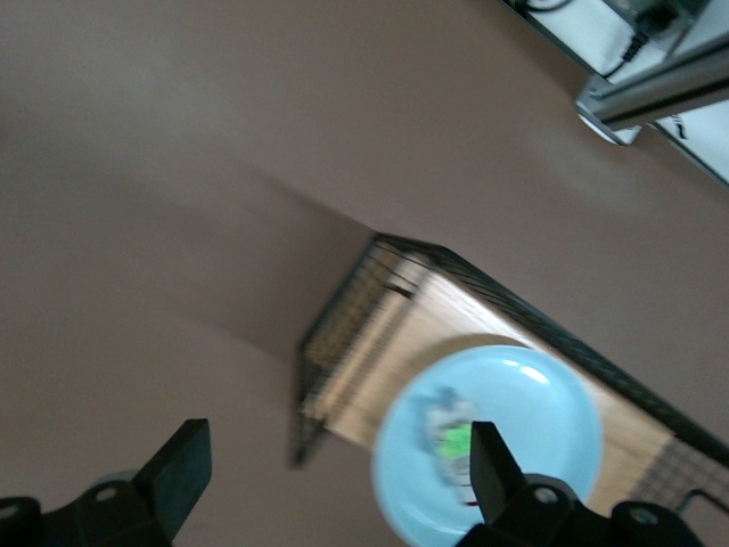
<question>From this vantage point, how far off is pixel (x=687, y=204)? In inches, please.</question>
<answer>20.6</answer>
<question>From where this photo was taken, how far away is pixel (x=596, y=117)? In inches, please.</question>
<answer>18.9</answer>
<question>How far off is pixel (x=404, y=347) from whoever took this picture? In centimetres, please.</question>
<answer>34.3</answer>
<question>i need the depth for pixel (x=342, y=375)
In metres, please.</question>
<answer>0.342</answer>
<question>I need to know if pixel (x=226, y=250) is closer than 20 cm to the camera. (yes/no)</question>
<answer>no</answer>
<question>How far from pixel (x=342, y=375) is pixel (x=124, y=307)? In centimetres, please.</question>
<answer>27.3</answer>
